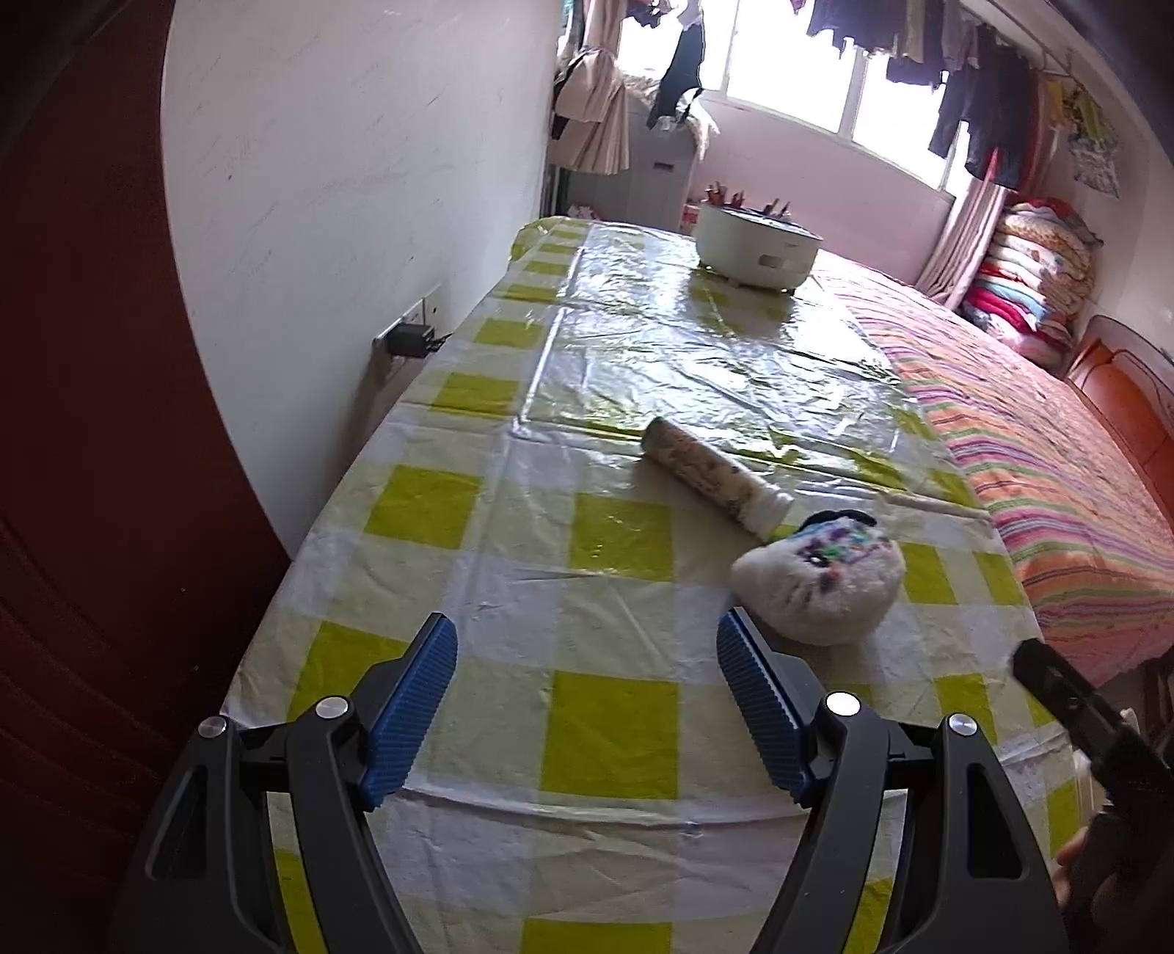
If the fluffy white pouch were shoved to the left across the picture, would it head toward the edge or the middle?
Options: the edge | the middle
the middle
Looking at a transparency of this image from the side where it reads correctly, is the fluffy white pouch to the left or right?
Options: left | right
right
